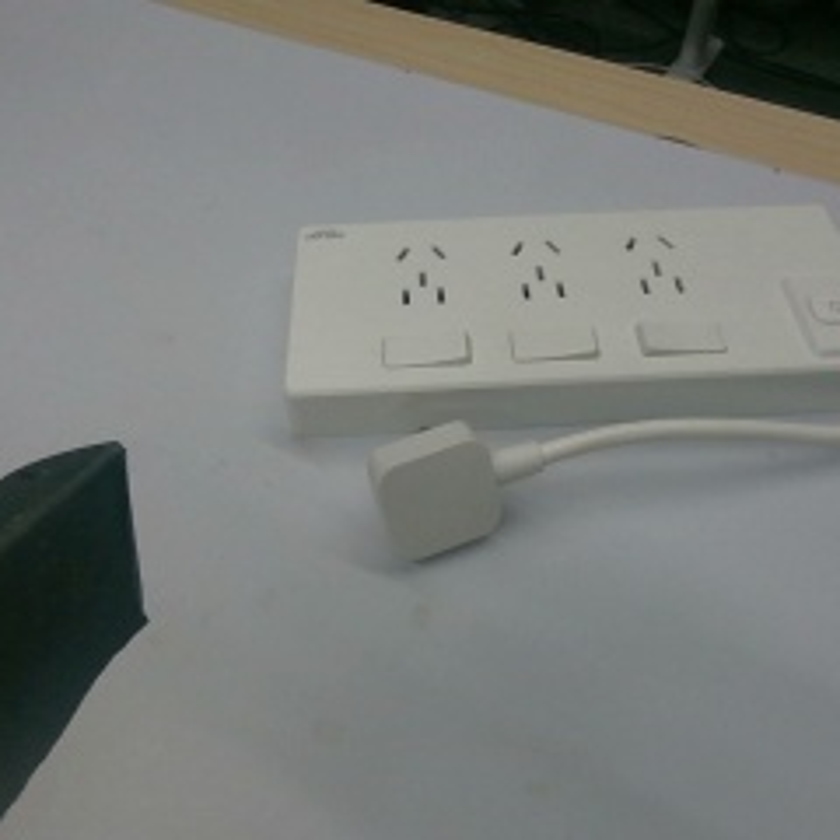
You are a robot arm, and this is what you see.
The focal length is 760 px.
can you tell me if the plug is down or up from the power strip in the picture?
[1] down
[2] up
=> [1] down
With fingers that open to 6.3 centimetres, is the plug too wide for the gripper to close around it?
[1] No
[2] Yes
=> [1] No
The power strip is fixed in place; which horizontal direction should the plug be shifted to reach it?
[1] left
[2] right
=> [2] right
